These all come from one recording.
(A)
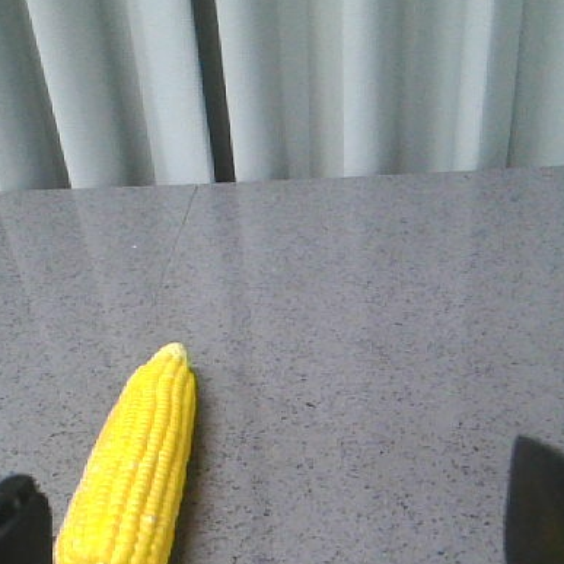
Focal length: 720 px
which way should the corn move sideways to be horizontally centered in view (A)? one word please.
Right.
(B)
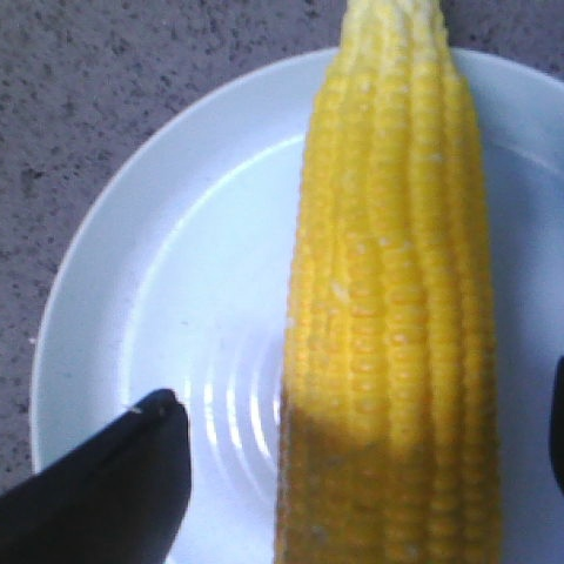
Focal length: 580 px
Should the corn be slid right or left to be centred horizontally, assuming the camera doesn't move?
Left.
